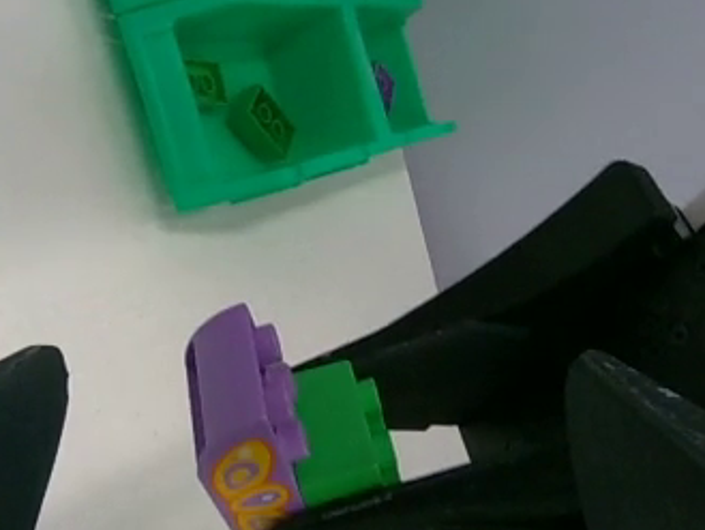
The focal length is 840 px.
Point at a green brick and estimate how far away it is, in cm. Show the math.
Pixel: (352, 460)
Endpoints: (320, 366), (352, 493)
Span in pixels = sqrt((352 - 320)^2 + (493 - 366)^2) = 131 px
Physical span: about 3.2 cm
Distance from the camera = focal length * physical span / span in pixels = 840 * 3.2 / 131 = 20.5 cm
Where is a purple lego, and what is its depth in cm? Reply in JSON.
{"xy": [243, 391], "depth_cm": 17.1}
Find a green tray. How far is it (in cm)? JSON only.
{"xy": [294, 11], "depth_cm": 55.8}
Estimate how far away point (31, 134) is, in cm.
44.2
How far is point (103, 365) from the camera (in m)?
0.454
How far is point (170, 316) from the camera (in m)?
0.504
